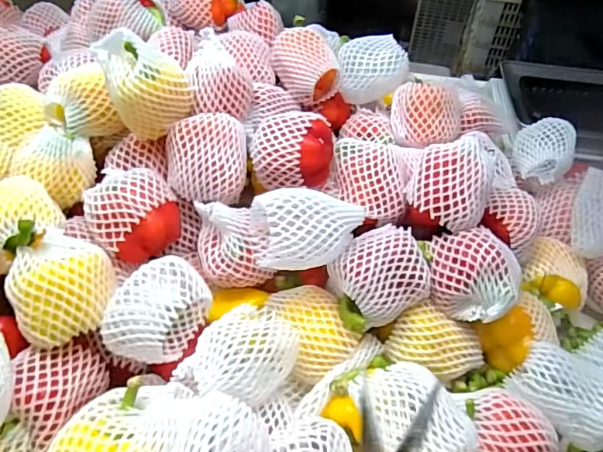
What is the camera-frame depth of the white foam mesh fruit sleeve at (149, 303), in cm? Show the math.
Opposite edges: (187, 261), (118, 356)
Physical size parallel to the image plane ~ 12.4 cm
Apparent size = sqrt((187 - 118)**2 + (356 - 261)**2) = 117 px
Focal length ~ 480 px
Depth = focal length * physical size / apparent size = 480 * 12.4 / 117 = 50.9 cm
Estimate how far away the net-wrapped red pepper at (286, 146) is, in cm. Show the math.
Opposite edges: (248, 150), (333, 150)
Physical size parallel to the image plane ~ 10.6 cm
Apparent size = 333 - 248 = 85 px
Depth = focal length * physical size / apparent size = 480 * 10.6 / 85 = 59.9 cm
